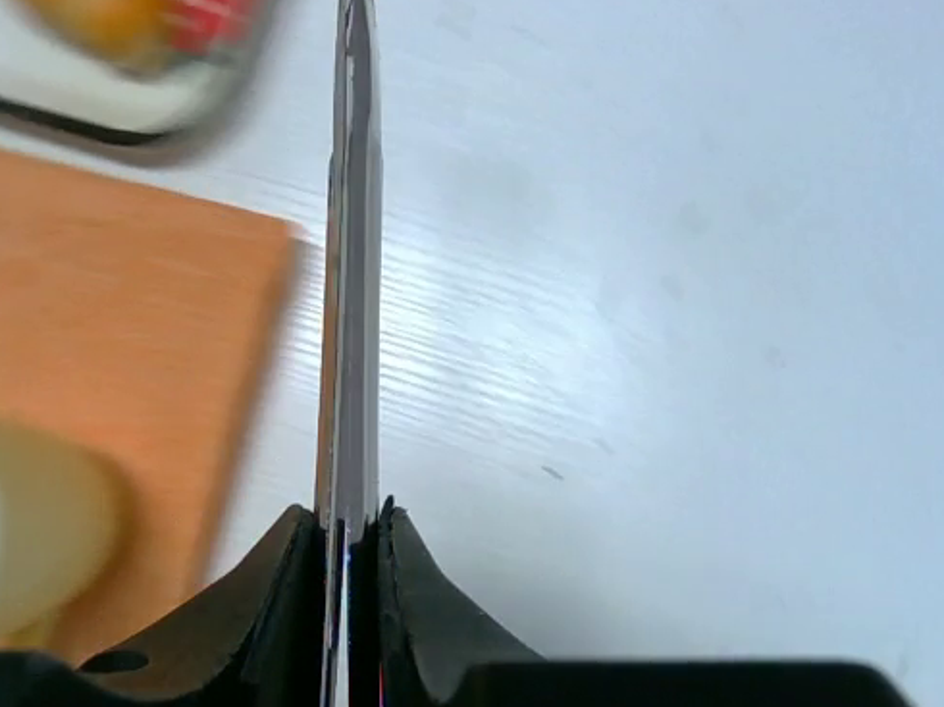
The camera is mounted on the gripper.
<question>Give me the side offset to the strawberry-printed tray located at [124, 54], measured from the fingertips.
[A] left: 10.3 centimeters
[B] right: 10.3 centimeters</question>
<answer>[A] left: 10.3 centimeters</answer>
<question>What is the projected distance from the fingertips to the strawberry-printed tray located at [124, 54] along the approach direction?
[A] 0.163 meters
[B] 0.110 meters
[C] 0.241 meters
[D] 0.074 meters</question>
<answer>[C] 0.241 meters</answer>
